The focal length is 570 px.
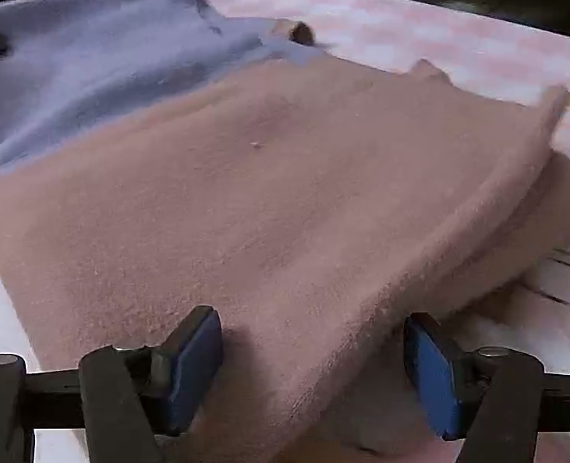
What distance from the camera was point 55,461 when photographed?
0.154 m

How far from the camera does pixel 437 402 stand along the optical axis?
3.82 inches

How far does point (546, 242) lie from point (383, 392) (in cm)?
6.7

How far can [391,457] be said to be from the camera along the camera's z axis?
0.470 feet

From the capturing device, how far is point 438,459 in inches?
5.51

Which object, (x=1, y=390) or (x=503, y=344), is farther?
(x=503, y=344)

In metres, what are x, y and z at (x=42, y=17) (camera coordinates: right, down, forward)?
(-0.155, -0.133, 0.329)

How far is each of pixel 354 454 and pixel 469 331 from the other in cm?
4.8

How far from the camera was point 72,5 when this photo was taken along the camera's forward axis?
33.2 cm

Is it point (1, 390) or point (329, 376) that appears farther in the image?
point (329, 376)

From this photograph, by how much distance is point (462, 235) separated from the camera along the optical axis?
149mm

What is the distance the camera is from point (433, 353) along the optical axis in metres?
0.105

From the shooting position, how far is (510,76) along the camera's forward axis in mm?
312

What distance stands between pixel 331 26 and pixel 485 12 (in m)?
0.148

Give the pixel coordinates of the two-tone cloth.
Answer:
(204, 167)

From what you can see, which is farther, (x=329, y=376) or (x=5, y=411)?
(x=329, y=376)

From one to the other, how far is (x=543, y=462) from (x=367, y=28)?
1.130ft

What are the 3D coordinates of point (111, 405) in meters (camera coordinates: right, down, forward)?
(-0.025, 0.025, 0.078)
